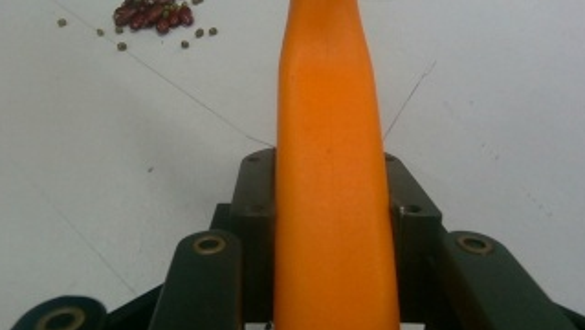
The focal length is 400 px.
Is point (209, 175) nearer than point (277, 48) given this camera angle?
Yes

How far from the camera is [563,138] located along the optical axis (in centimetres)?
21.1

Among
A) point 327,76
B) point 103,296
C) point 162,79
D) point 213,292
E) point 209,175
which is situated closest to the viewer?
point 213,292

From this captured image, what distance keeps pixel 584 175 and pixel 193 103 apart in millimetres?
206

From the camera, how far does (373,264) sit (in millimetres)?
76

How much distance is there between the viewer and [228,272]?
0.066 meters

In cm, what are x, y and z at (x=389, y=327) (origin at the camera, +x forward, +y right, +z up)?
(7.2, 1.7, -2.9)

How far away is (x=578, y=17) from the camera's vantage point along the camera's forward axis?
262 millimetres

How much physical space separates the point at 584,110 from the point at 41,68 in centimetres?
31.9

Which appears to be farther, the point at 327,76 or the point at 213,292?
the point at 327,76

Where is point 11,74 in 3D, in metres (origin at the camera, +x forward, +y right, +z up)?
(0.240, -0.175, 0.057)

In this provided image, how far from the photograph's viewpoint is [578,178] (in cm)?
19.8

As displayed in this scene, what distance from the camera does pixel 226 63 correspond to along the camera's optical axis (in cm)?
24.2

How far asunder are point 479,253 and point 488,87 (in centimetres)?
18.8

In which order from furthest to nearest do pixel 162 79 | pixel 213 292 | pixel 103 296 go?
pixel 162 79, pixel 103 296, pixel 213 292

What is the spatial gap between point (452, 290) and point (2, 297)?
185 millimetres

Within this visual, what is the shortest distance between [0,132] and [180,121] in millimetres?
101

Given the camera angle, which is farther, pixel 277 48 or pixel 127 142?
pixel 277 48

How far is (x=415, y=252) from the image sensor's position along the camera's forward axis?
0.263ft

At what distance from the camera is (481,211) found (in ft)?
0.619

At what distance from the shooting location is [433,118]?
21.9 cm

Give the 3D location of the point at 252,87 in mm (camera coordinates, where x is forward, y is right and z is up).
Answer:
(232, -24, 46)

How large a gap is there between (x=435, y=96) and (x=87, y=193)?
0.194 meters
